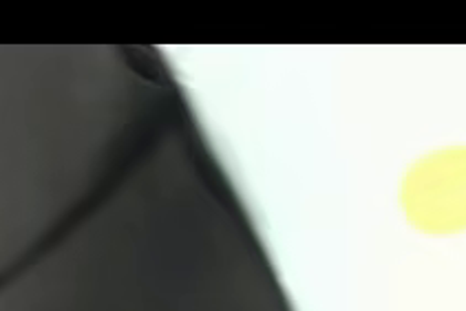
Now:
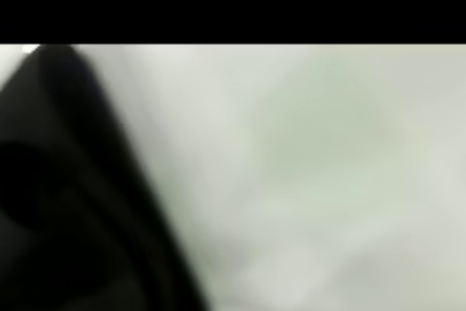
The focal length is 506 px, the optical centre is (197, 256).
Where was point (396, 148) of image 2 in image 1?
out of view
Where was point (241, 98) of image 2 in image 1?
out of view
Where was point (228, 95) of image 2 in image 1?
out of view
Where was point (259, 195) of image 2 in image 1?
out of view
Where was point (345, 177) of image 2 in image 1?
out of view
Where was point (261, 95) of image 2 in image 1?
out of view
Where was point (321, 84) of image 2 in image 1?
out of view
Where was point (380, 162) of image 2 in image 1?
out of view
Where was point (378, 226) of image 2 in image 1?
out of view
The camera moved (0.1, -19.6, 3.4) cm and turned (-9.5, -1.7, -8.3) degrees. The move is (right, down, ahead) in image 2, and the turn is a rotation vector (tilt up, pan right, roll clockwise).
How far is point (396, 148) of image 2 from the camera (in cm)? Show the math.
In image 1: out of view, so can't triangulate
Depth by eye ~ 13.2 cm
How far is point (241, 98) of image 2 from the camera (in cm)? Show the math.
In image 1: out of view, so can't triangulate
Depth by eye ~ 15.5 cm
